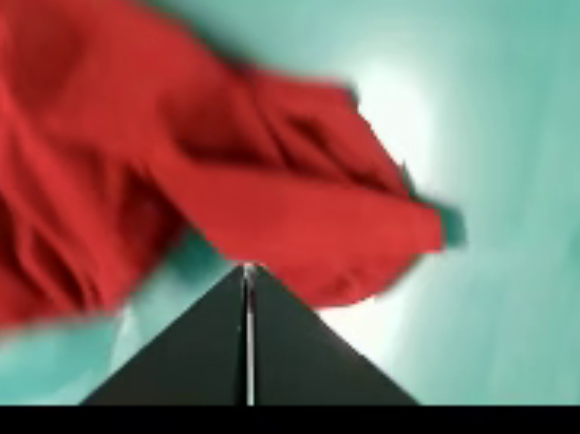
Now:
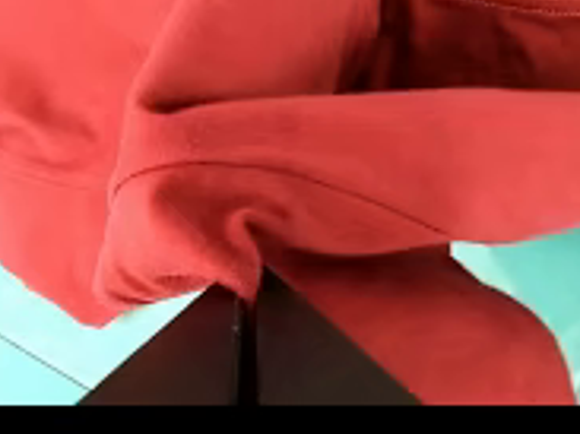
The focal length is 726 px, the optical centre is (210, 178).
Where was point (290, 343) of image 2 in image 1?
on the gripper
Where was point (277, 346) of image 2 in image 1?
on the gripper
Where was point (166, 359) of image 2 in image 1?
on the gripper
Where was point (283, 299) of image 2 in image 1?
on the gripper
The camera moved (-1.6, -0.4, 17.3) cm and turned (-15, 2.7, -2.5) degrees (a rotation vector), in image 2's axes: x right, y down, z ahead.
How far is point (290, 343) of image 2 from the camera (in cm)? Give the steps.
Match in image 1: it moves with the camera, so can't triangulate
Depth ≈ 12.6 cm
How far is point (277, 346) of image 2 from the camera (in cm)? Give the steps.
Match in image 1: it moves with the camera, so can't triangulate
Depth ≈ 12.7 cm
